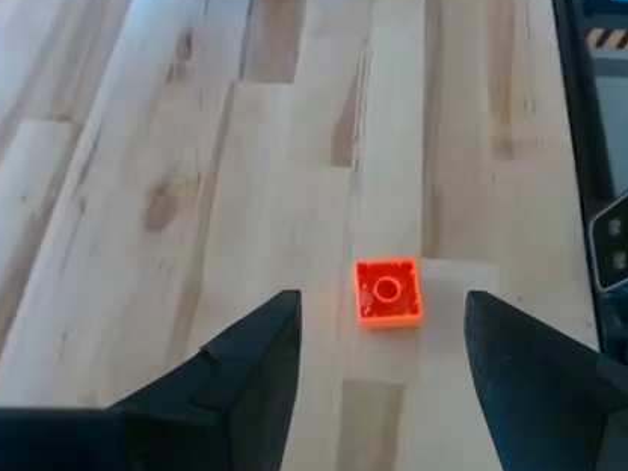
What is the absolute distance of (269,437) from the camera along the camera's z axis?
81 millimetres

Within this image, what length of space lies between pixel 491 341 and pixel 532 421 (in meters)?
0.017

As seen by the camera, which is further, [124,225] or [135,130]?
[135,130]

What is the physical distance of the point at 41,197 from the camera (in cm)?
30.7

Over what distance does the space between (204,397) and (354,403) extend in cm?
19.5

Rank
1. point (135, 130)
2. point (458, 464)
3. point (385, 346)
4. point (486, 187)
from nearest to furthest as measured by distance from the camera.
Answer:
point (458, 464), point (385, 346), point (486, 187), point (135, 130)

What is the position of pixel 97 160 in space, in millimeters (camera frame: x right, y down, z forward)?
(-136, -47, 316)

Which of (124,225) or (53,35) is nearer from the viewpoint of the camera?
(124,225)

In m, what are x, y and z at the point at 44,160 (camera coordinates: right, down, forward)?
(-0.169, -0.047, 0.318)

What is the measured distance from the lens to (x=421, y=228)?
28.1cm

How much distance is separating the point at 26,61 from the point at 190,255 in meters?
0.202

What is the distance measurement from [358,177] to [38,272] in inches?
7.55

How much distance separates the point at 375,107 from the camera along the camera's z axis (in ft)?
1.048

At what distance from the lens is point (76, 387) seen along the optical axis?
0.845 ft

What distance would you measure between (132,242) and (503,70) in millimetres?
266

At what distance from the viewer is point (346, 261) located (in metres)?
0.275

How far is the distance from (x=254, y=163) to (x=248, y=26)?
119mm

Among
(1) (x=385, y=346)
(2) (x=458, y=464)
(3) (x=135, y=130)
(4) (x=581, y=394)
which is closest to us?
(4) (x=581, y=394)

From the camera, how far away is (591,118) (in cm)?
30.8

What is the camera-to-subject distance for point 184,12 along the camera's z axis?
14.43 inches

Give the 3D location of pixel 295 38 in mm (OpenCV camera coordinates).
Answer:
(-13, -141, 350)

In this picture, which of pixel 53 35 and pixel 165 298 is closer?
pixel 165 298

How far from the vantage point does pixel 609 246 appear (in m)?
0.245
